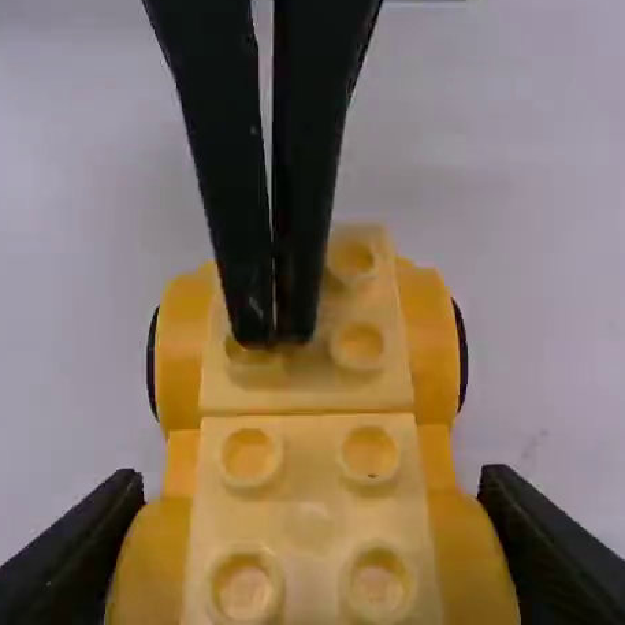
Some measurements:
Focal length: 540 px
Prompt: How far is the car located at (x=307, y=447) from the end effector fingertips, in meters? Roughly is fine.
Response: About 0.02 m straight-line.

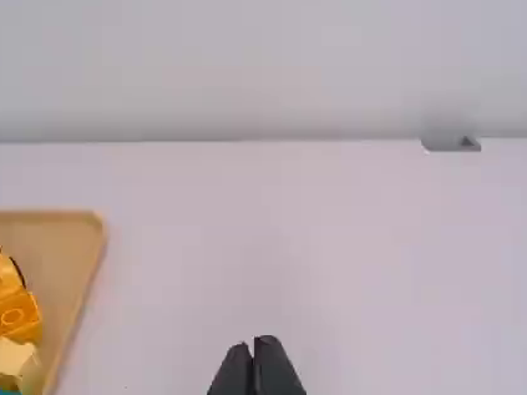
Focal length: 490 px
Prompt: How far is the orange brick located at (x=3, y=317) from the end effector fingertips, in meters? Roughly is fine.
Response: About 0.27 m straight-line.

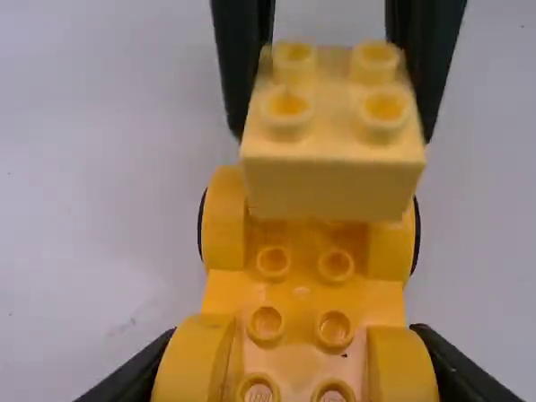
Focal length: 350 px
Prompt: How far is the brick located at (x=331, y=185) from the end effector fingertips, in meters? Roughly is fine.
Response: About 0.05 m straight-line.

